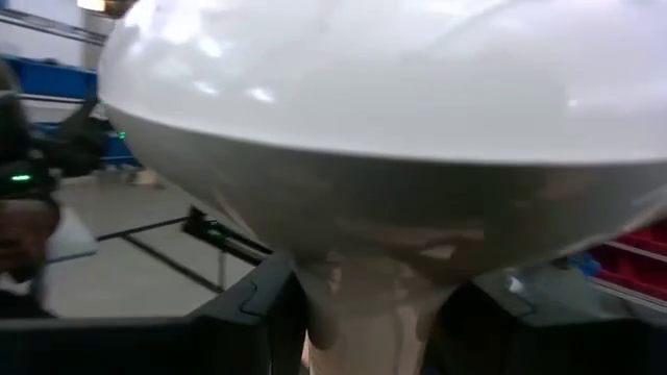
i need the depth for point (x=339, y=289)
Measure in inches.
2.7 inches.
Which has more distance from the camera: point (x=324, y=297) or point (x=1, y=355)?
Point (x=324, y=297).
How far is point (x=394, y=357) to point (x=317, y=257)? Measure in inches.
1.3 inches.
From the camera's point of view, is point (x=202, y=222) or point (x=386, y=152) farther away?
Point (x=202, y=222).
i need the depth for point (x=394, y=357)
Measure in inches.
3.0 inches.
